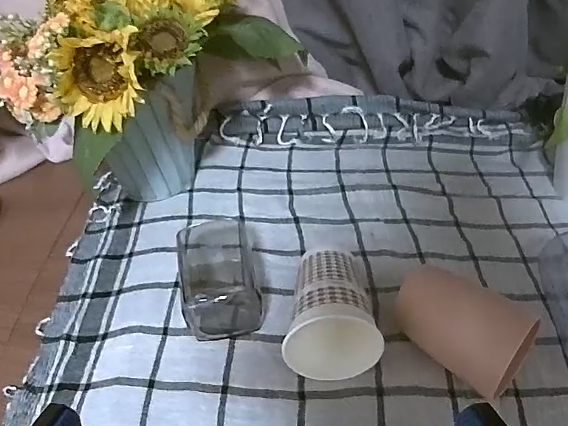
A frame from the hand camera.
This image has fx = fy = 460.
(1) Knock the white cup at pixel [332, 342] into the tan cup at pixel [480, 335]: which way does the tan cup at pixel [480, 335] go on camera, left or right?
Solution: Right.
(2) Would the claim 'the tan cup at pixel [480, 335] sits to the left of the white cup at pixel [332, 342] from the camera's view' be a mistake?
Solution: Yes.
